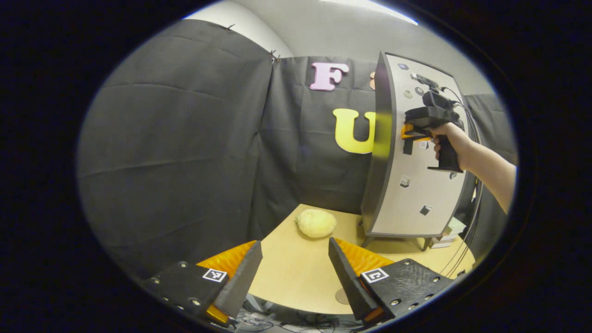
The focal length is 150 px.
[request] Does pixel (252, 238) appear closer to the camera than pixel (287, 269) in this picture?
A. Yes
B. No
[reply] B
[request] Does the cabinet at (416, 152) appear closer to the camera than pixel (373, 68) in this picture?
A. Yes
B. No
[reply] A
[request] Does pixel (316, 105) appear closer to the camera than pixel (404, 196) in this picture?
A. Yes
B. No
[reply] B
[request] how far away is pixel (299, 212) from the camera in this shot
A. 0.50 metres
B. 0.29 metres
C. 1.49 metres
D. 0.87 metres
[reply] D
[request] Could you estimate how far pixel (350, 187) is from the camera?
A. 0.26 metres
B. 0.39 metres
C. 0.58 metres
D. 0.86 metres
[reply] D
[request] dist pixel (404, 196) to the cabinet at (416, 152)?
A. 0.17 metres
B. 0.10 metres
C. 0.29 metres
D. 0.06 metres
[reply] A
